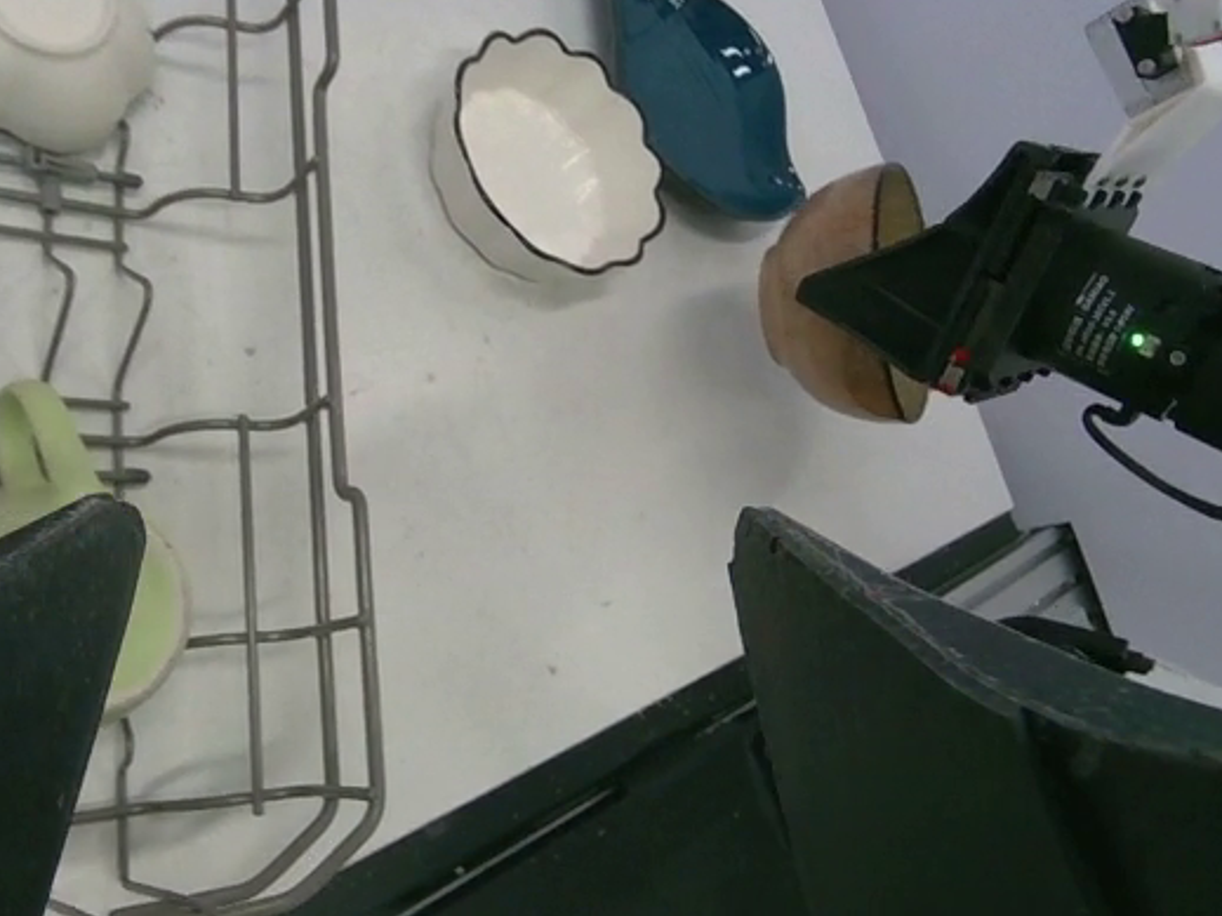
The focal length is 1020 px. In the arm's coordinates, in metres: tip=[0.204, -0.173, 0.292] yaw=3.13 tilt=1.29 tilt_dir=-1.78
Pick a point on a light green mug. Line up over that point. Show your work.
Light green mug: pixel (36, 443)
Where the gripper would land: (27, 674)
Offset right in the picture ≈ -0.022 m
Offset up in the picture ≈ 0.064 m
Picture right, in the arm's axes = (cos(yaw), sin(yaw)) = (cos(3.13), sin(3.13)) = (-1.000, 0.012)
Picture up, in the arm's axes = (-sin(yaw), cos(yaw)) = (-0.012, -1.000)
Move = offset right × picture right + offset up × picture up = -0.022 × (-1.000, 0.012) + 0.064 × (-0.012, -1.000) = (0.021, -0.064) m
Target = tip + move = (0.204, -0.173) + (0.021, -0.064) = (0.225, -0.237) m
Distance to move = √(0.021² + (-0.064)²) = 0.067 m
Lined up to begin with (within 0.02 m)? 0.067 ≥ 0.02, so no
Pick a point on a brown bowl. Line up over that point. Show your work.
Brown bowl: pixel (855, 220)
Where the gripper would land: (27, 674)
Offset right in the picture ≈ 0.295 m
Offset up in the picture ≈ 0.206 m
Picture right, in the arm's axes = (cos(yaw), sin(yaw)) = (cos(3.13), sin(3.13)) = (-1.000, 0.012)
Picture up, in the arm's axes = (-sin(yaw), cos(yaw)) = (-0.012, -1.000)
Move = offset right × picture right + offset up × picture up = 0.295 × (-1.000, 0.012) + 0.206 × (-0.012, -1.000) = (-0.297, -0.202) m
Target = tip + move = (0.204, -0.173) + (-0.297, -0.202) = (-0.093, -0.375) m
Distance to move = √((-0.297)² + (-0.202)²) = 0.359 m
Lined up to begin with (within 0.02 m)? 0.359 ≥ 0.02, so no
